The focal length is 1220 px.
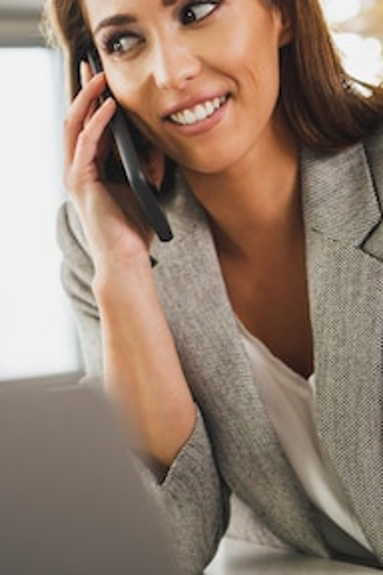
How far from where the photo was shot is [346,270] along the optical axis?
1252 mm

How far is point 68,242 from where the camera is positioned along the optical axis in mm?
1617

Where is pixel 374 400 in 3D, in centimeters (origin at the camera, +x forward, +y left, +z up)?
(117, -17, -11)

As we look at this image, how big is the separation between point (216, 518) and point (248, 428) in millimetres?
99

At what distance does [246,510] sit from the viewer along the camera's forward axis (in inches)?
54.5

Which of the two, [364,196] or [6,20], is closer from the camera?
[364,196]

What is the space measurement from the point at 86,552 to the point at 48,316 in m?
6.20

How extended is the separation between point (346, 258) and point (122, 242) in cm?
32

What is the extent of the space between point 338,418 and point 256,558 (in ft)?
0.51

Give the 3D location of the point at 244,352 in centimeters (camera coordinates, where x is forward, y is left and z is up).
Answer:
(130, -6, -7)

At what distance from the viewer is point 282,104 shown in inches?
60.6

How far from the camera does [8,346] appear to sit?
6.42 m

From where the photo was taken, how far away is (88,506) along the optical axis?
16.9 inches

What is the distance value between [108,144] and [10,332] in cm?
490

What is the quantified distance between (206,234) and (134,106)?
20 cm

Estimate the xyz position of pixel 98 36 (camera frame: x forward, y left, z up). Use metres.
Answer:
(1.51, 0.12, 0.31)

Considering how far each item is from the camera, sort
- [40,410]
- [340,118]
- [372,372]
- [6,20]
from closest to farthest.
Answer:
[40,410] < [372,372] < [340,118] < [6,20]

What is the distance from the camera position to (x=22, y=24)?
6512 mm

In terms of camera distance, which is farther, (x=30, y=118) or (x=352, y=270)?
(x=30, y=118)

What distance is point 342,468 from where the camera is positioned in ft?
3.89

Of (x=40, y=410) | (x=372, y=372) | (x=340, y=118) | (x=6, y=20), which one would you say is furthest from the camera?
(x=6, y=20)

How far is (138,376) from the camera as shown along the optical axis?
4.27 ft

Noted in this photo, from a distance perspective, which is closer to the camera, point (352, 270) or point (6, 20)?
point (352, 270)
